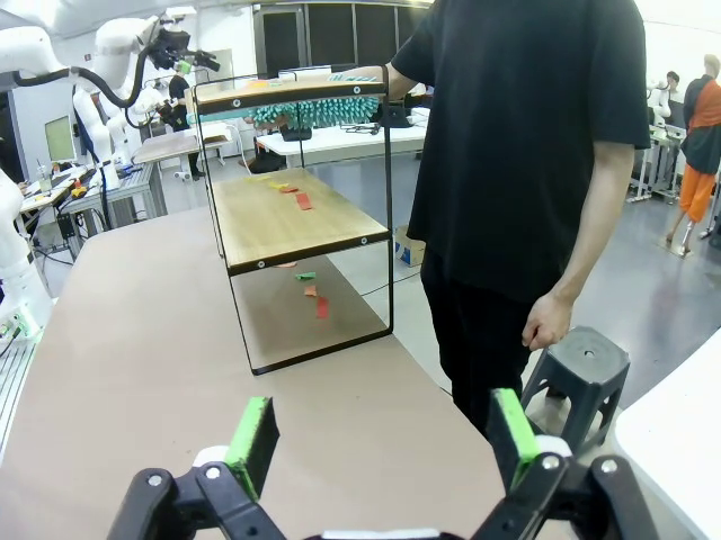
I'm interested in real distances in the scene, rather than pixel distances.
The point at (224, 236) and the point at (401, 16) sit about 806.0 cm from each other.
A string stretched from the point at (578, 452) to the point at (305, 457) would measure 109.4 cm.
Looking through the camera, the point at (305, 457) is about 40.4 cm away.
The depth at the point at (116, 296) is 71.8 cm.
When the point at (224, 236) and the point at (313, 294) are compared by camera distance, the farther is the point at (313, 294).
